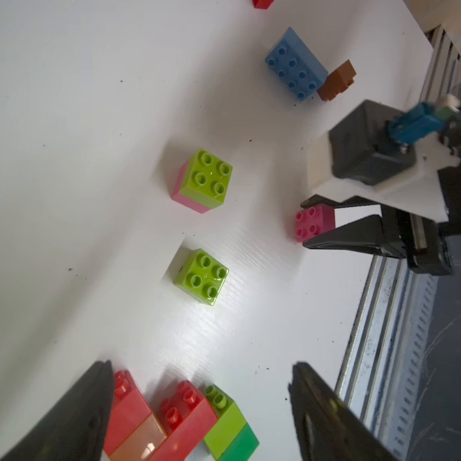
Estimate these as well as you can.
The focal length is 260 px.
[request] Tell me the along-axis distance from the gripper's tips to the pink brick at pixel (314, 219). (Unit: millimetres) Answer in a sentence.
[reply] Counting only the direction the gripper points, the pink brick at pixel (314, 219) is ahead of the jaw tips by 169 mm.
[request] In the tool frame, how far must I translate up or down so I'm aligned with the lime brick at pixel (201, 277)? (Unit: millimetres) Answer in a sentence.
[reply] The up/down move of the end effector in its own frame that lines it up with the lime brick at pixel (201, 277) is 34 mm down.
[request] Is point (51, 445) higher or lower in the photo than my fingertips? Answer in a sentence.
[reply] Point (51, 445) is lower in the photo.
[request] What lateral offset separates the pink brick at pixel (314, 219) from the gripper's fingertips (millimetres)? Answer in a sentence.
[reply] Laterally, the pink brick at pixel (314, 219) lies away from the gripper tips by 112 mm right.
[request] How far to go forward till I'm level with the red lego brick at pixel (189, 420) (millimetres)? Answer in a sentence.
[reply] The forward offset of the red lego brick at pixel (189, 420) from the gripper's fingertips along the tool axis is 37 mm.
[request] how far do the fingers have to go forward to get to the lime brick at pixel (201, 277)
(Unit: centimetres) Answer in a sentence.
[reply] The along-axis distance from the fingertips to the lime brick at pixel (201, 277) works out to 10.2 cm.
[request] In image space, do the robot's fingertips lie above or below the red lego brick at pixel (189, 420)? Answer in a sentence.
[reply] In the picture, the robot's fingertips are above the red lego brick at pixel (189, 420).
